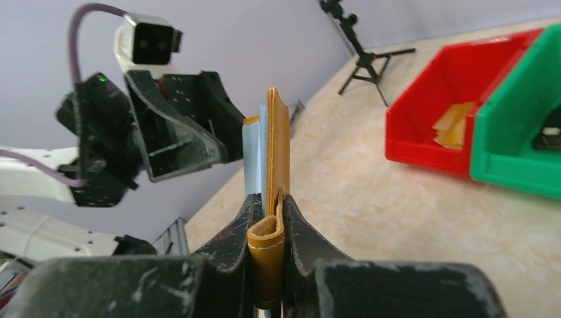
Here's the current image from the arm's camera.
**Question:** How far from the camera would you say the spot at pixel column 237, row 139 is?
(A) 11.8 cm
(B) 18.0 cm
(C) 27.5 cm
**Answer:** (C) 27.5 cm

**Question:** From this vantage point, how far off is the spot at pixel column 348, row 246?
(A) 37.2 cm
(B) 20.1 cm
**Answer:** (A) 37.2 cm

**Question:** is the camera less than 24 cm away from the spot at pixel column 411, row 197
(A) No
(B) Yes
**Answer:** (A) No

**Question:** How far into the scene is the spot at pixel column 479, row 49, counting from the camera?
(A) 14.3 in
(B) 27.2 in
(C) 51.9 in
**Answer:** (A) 14.3 in

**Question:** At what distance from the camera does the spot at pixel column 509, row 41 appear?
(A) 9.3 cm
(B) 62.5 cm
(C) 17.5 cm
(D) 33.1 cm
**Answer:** (D) 33.1 cm

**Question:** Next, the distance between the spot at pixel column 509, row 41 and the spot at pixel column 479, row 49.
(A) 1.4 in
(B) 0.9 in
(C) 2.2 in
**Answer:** (A) 1.4 in

